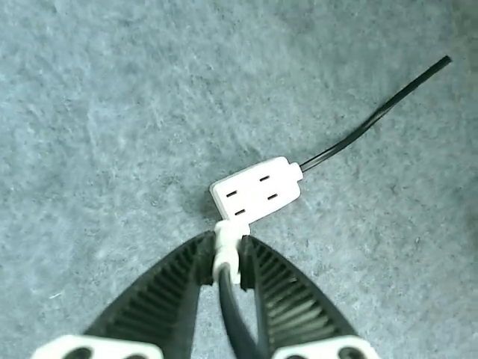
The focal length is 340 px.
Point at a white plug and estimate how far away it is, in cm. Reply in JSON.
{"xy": [264, 187], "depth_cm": 19.9}
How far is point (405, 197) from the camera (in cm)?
24.7
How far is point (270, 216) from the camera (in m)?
0.221
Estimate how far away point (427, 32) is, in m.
0.252
